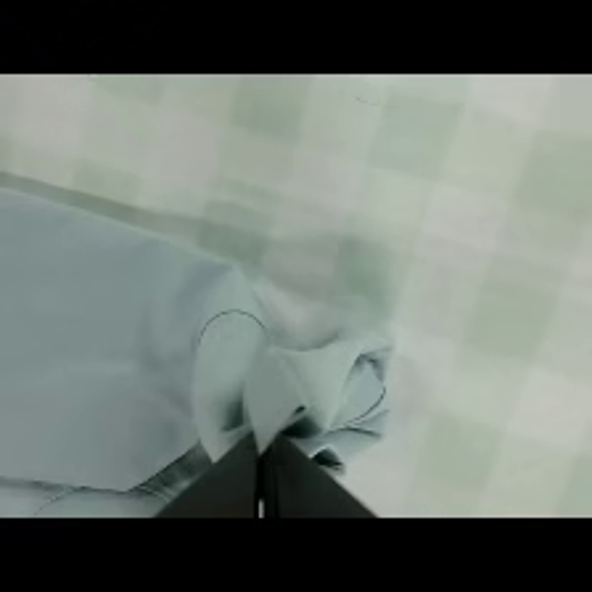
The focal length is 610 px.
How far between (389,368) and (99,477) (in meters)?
0.177

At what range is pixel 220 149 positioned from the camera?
1.107 ft

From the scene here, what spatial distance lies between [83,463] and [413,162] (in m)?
0.248

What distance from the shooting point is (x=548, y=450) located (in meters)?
0.339

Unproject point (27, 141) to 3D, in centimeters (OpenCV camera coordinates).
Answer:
(-13.3, -10.9, 35.2)

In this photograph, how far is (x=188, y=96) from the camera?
33.4 centimetres

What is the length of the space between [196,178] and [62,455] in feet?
0.577

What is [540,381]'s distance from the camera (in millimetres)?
333

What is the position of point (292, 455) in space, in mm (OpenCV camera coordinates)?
(10, 36, 171)

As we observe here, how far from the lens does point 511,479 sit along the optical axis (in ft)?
1.129

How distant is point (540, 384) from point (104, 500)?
10.05 inches

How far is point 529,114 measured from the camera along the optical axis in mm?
311

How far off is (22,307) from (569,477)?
1.048 ft

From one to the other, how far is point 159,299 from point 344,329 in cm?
10.5

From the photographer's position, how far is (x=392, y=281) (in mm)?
336

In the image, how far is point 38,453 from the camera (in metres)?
0.348

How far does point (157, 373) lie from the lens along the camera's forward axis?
1.093 feet

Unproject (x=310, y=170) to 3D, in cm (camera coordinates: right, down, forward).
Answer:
(2.9, -8.7, 33.2)
